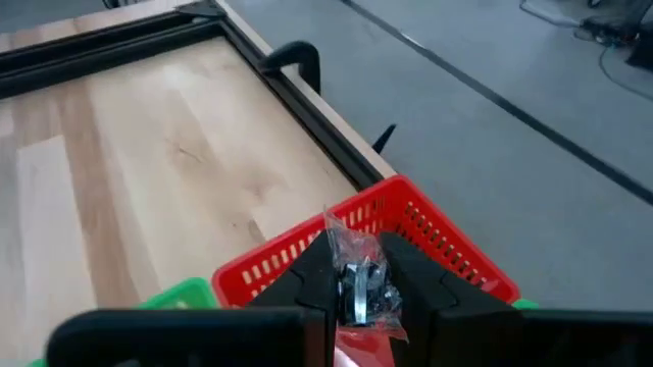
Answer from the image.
Tell me how far into the scene the spot at pixel column 385, row 116 sits, measured from the camera. Use centimeters.
172.0

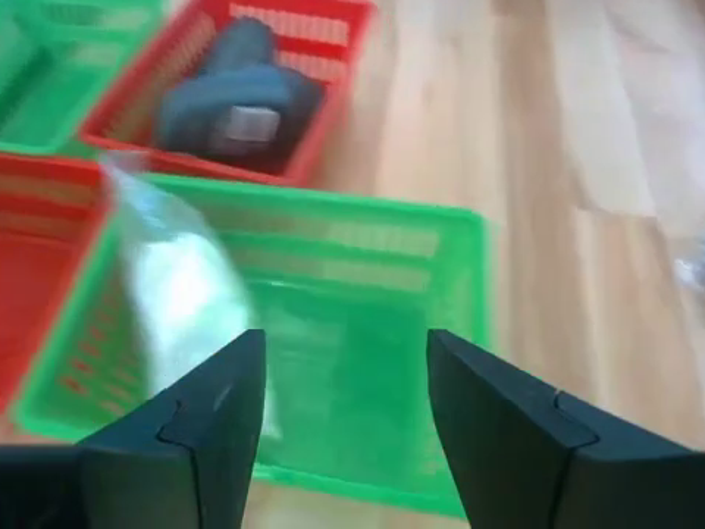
Tell me how far into the scene the red bin at column 342, row 30 sits, measured from the camera. Use centimeters.
29.2

